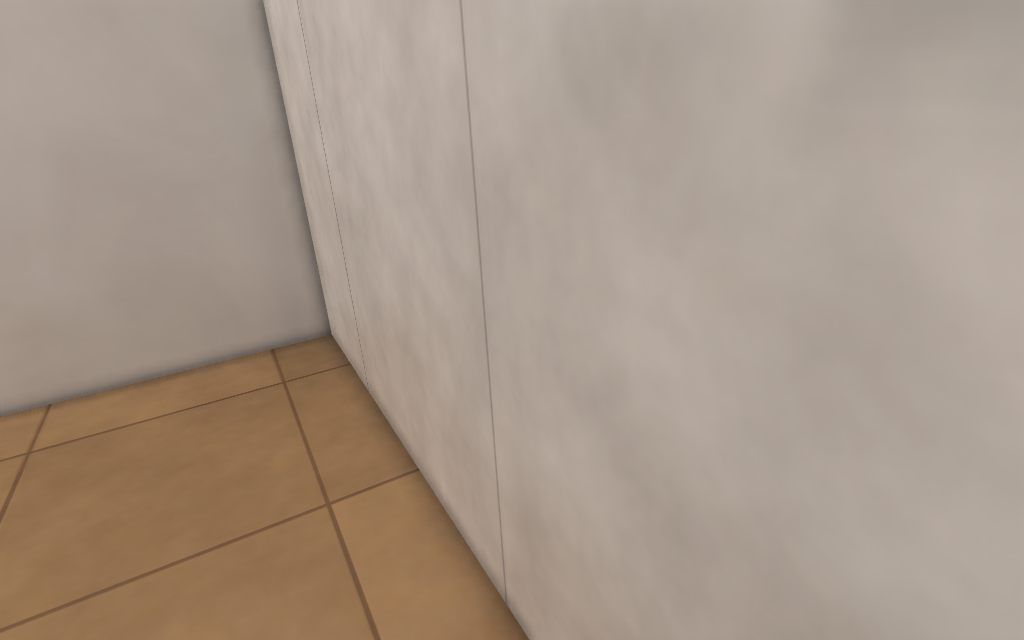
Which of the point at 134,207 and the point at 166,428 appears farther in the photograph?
the point at 134,207

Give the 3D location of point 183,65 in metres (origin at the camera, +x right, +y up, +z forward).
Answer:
(-0.664, 0.515, 1.072)

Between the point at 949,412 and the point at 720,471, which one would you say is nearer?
the point at 949,412

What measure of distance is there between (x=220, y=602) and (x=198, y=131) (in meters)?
0.927

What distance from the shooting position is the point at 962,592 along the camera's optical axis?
186 mm

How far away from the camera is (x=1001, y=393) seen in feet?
0.534

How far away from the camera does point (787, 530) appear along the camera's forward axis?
0.247 metres

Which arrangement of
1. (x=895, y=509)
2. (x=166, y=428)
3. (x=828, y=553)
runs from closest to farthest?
(x=895, y=509) → (x=828, y=553) → (x=166, y=428)

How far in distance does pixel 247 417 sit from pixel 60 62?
2.436 feet

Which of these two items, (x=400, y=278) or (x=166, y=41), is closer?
(x=400, y=278)

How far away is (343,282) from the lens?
1.081 metres

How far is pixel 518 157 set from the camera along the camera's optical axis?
37.4 centimetres

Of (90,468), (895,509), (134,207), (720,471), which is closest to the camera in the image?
(895,509)

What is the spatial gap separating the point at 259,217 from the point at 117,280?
0.315 metres

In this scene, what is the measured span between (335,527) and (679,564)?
0.600 metres

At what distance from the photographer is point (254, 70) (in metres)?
1.135

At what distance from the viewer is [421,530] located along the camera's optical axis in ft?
2.511

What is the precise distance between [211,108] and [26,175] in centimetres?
35.4

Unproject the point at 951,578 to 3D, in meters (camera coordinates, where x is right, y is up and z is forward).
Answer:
(0.156, -0.092, 0.189)

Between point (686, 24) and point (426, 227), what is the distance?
1.262 feet

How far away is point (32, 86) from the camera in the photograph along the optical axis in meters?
0.973

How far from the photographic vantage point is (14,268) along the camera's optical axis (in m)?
1.044

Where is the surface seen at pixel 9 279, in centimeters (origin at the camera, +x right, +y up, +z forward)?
(-99.1, 8.0, 104.6)
